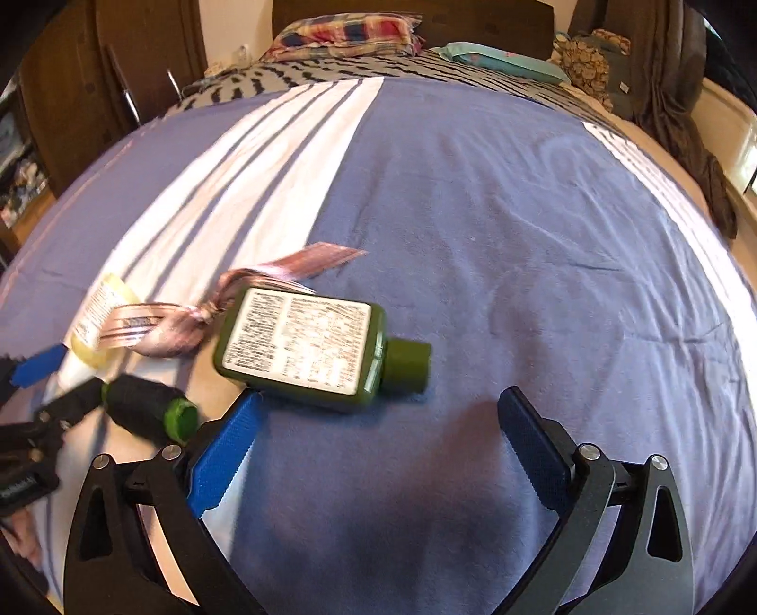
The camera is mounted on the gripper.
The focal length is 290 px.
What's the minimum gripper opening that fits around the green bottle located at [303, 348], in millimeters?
Around 40 mm, I'd say.

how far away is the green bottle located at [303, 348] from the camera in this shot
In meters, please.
The depth is 0.100 m.

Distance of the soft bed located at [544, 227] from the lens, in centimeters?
Its depth is about 17.7 cm.

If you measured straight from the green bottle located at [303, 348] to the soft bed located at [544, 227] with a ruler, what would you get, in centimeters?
Looks like 17.9 cm.

